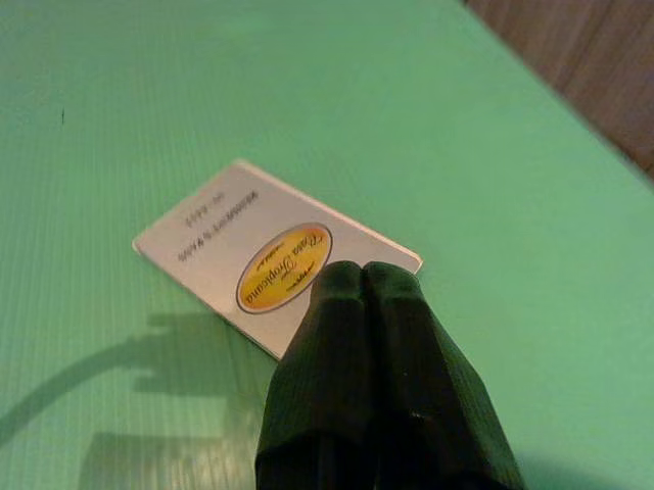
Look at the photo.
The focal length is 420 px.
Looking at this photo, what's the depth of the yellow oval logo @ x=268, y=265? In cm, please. 13.0 cm, roughly.
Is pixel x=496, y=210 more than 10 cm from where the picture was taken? yep
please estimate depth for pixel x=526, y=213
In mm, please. I'd estimate 142 mm.
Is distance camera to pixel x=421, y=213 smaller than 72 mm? nope
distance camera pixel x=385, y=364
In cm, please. 6.4 cm, roughly.
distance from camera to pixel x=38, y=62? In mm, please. Looks like 209 mm.
